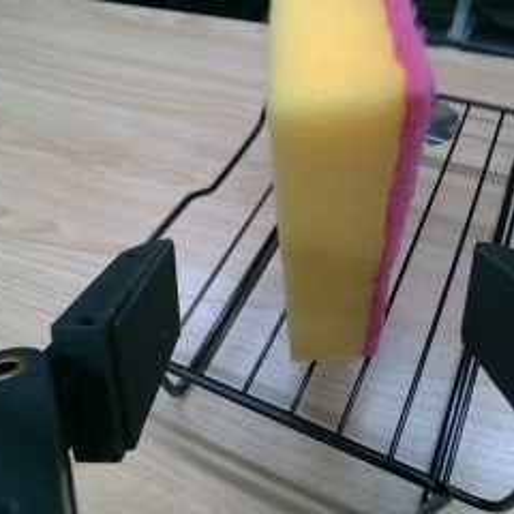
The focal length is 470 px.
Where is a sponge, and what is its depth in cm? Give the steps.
Location: (335, 183)
Opposite edges: (275, 180), (416, 180)
Size in the image = 416 - 275 = 141 px
True size ~ 2.9 cm
Distance from the camera = focal length * true size / size in the image = 470 * 2.9 / 141 = 9.7 cm
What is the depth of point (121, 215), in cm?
26.8
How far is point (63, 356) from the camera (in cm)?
6.9
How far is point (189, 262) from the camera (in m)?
0.244
